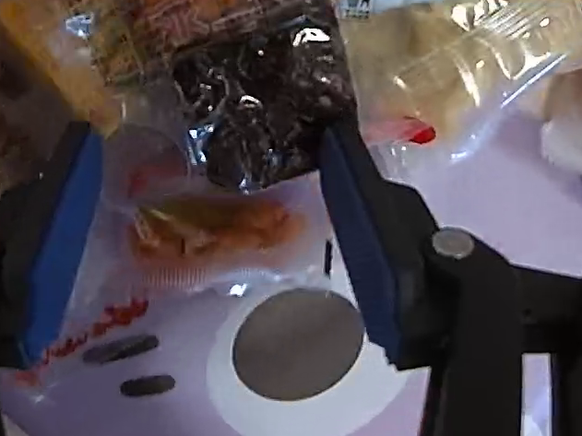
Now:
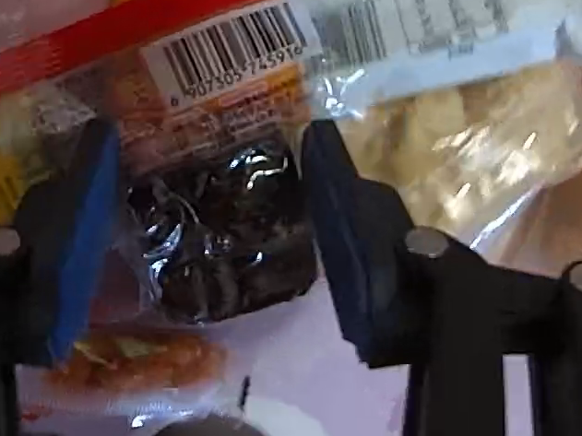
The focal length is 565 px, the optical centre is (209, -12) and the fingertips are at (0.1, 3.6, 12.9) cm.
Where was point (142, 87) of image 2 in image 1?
out of view
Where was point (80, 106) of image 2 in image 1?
out of view
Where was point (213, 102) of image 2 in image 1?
out of view
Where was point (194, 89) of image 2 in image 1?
out of view
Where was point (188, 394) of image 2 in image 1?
[277, 260]
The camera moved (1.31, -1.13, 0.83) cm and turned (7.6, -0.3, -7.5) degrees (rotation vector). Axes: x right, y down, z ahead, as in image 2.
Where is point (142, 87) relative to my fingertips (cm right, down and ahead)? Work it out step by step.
Same point in image 1: out of view, so can't triangulate
Estimated depth ≈ 11.3 cm
Right of the camera = (x - centre x) · depth / focal length = (142 - 209) · 11.3 / 565 = -1.3 cm
Down from the camera = (y - centre y) · depth / focal length = (87 - (-12)) · 11.3 / 565 = 2.0 cm
From the fingertips = (right, down, depth) - fingertips = (-1.3, 2.0, 11.3) - (0.1, 3.6, 12.9) = (-1.4, -1.6, -1.6) cm
Would the fingertips close on that exact spot? no
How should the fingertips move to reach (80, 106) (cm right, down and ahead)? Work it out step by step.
Same point in image 1: out of view, so can't triangulate
Estimated depth ≈ 11.4 cm
Right of the camera ≈ -2.7 cm
Down from the camera ≈ 2.5 cm
From the fingertips = (right, down, depth) - fingertips = (-2.7, 2.5, 11.4) - (0.1, 3.6, 12.9) = (-2.8, -1.1, -1.5) cm
Would the fingertips close on that exact spot? maybe
